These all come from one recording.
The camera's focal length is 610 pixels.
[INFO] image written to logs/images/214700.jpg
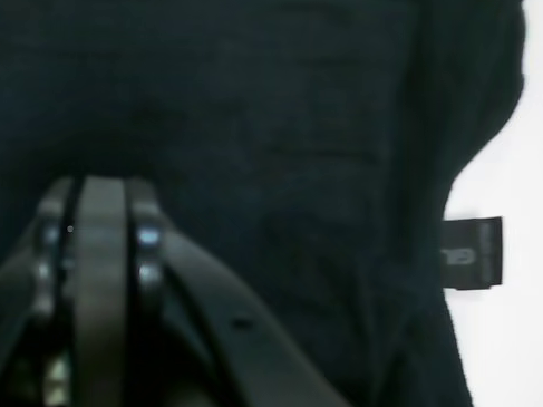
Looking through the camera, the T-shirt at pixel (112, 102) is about 19.6 cm away.
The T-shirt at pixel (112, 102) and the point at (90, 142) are 1.5 cm apart.
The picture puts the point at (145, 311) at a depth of 9.2 cm.
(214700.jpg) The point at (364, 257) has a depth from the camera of 18.9 cm.
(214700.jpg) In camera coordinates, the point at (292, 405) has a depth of 7.1 cm.
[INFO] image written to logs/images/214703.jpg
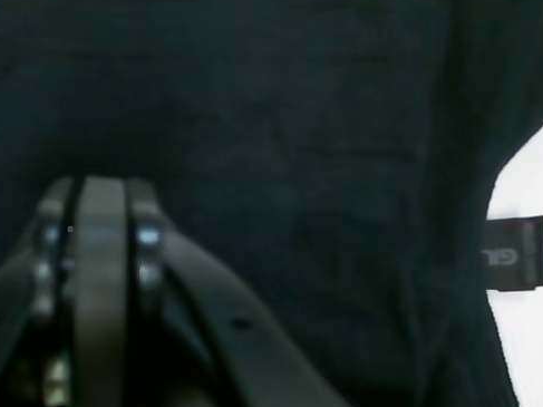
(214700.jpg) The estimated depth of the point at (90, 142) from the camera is 19.2 cm.
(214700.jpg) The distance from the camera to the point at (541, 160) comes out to 21.7 cm.
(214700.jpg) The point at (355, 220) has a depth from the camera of 19.2 cm.
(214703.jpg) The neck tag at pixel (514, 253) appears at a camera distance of 20.1 cm.
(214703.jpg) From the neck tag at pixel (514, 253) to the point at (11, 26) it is 17.2 cm.
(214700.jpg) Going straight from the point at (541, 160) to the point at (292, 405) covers 16.9 cm.
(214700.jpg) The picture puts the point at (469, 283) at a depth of 20.3 cm.
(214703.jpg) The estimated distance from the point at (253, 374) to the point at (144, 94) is 13.9 cm.
